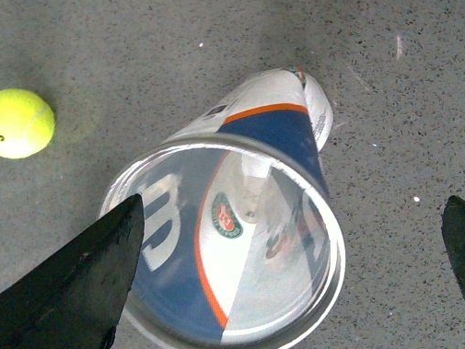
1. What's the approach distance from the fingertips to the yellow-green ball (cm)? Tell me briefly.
Roughly 22.6 centimeters ahead of the tips.
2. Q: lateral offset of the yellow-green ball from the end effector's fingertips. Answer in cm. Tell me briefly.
Close to 23.8 centimeters left.
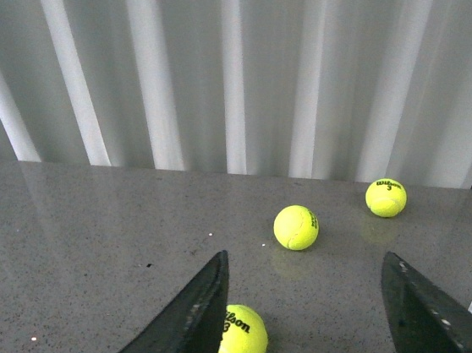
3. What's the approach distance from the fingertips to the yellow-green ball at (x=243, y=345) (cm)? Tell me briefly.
Roughly 12.5 centimeters ahead of the tips.
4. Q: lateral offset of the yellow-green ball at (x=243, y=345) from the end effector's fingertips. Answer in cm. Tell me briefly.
Close to 3.4 centimeters left.
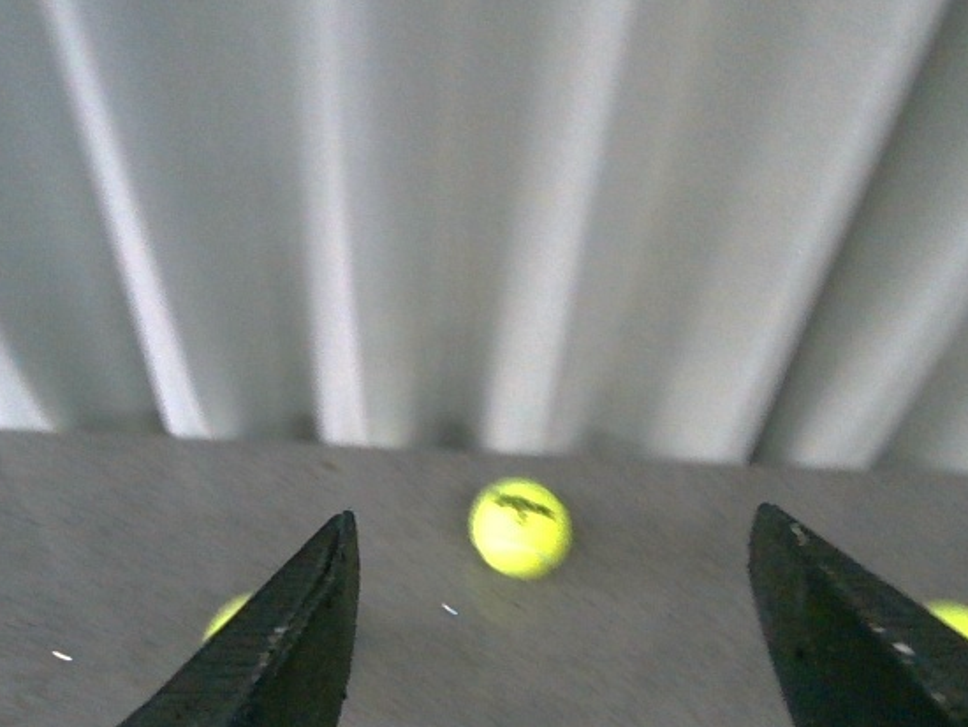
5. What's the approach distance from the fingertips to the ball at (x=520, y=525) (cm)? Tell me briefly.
Roughly 30.7 centimeters ahead of the tips.
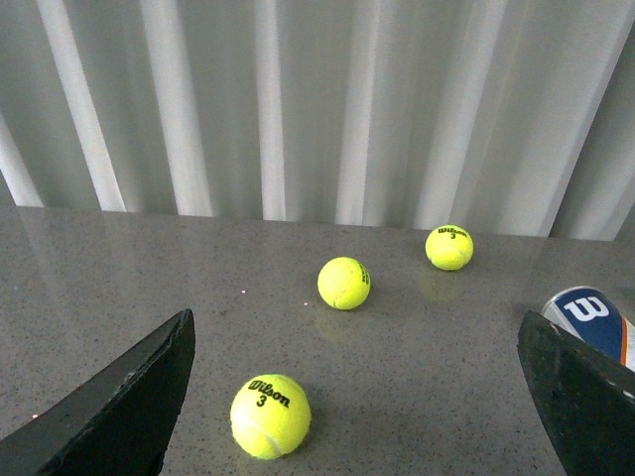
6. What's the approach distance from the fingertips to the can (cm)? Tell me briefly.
Roughly 20.9 centimeters ahead of the tips.
